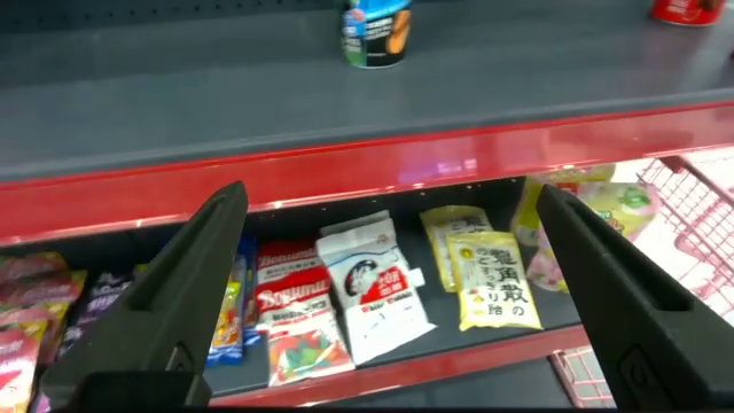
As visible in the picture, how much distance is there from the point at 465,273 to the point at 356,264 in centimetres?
19.0

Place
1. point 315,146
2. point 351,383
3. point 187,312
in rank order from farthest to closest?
point 351,383 → point 315,146 → point 187,312

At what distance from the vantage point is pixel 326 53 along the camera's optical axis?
0.382m

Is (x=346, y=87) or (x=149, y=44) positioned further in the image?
(x=149, y=44)

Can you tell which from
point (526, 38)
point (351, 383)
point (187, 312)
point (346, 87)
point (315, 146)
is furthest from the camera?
point (351, 383)

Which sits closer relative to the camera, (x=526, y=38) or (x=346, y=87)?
(x=346, y=87)

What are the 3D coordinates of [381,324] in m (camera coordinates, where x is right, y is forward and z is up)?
(0.023, 0.595, -0.172)

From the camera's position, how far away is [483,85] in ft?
1.045

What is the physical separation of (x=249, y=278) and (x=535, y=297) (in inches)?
19.60

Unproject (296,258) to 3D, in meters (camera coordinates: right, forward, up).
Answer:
(-0.127, 0.682, -0.079)

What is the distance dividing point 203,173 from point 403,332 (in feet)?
1.424

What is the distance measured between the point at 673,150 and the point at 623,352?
1.010 ft

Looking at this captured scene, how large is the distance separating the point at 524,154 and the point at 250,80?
244mm

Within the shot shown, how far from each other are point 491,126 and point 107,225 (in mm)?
282

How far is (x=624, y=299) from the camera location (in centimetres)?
8.5

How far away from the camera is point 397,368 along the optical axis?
0.584m

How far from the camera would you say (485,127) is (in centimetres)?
27.9

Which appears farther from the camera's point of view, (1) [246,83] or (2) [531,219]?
(2) [531,219]

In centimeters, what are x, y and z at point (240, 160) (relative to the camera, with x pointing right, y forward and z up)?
(-8.8, 26.0, 3.8)

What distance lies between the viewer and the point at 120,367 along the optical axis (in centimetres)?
6.4

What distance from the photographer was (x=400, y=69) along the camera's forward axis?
0.348m

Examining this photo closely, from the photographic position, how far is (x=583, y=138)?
290 millimetres

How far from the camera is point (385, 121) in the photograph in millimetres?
280
